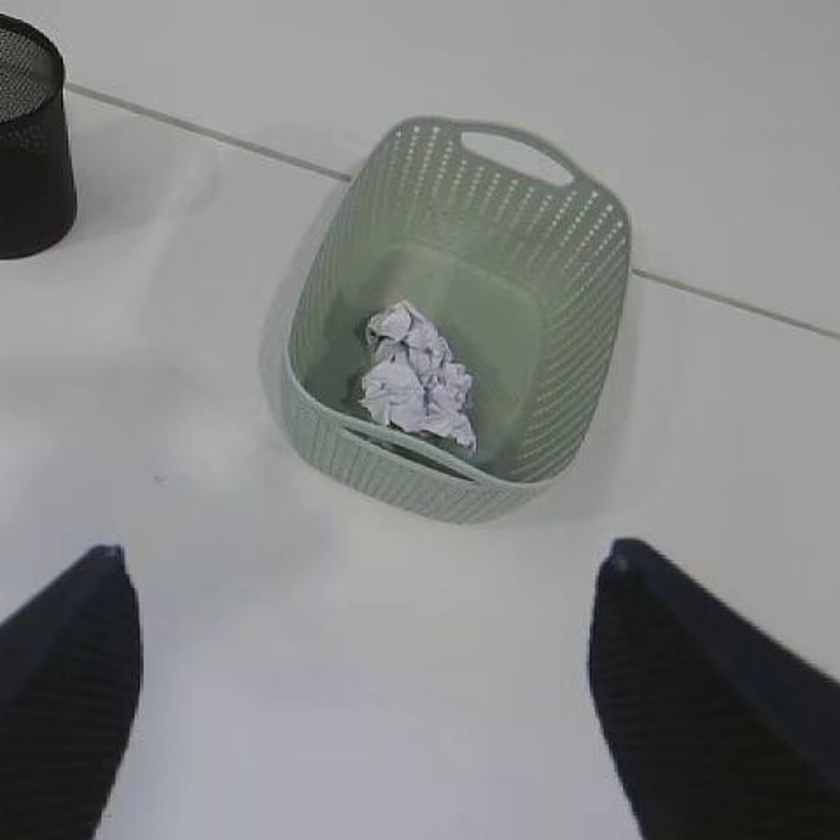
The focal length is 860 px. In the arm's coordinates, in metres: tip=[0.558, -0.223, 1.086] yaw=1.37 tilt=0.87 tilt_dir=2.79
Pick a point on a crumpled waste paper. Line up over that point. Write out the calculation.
Crumpled waste paper: at (419, 371)
Where the gripper would land: (236, 721)
Gap right in the image ≈ 0.087 m
Gap up in the image ≈ 0.171 m
Image right, in the arm's axes = (cos(yaw), sin(yaw)) = (cos(1.37), sin(1.37)) = (0.199, 0.980)
Image up, in the arm's axes = (-sin(yaw), cos(yaw)) = (-0.980, 0.199)
Move = gap right × image right + gap up × image up = 0.087 × (0.199, 0.980) + 0.171 × (-0.980, 0.199) = (-0.150, 0.119) m
Goal = tip + move = (0.558, -0.223) + (-0.150, 0.119) = (0.408, -0.104) m
Distance to move = √((-0.150)² + 0.119²) = 0.191 m
Already lined up (within 0.02 m)? 0.191 ≥ 0.02, so no
